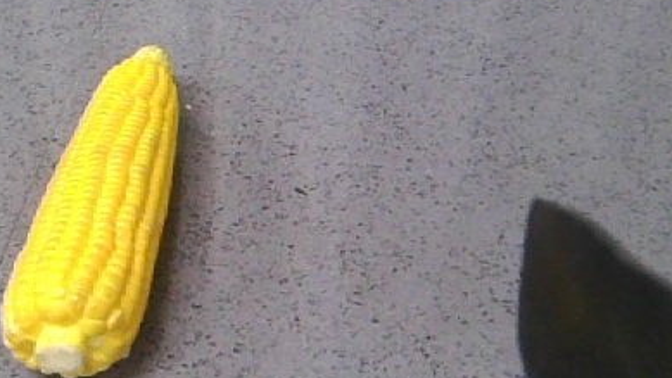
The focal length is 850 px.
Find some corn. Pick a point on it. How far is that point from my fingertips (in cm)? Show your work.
Where the fingertips would meet: at (259, 297), depth ≈ 11.7 cm
Corn: at (80, 283), depth ≈ 28.8 cm
Ahead = object depth − fingertip depth = 28.8 − 11.7 = 17.1 cm
Right of the fingertips ≈ -5.6 cm
Down from the fingertips ≈ 4.2 cm
Total distance = √(ahead² + right² + down²) = √(17.1² + (-5.6)² + 4.2²) = 18.5 cm
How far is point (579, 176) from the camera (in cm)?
39.8
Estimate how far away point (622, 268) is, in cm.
9.8
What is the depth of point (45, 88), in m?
0.45
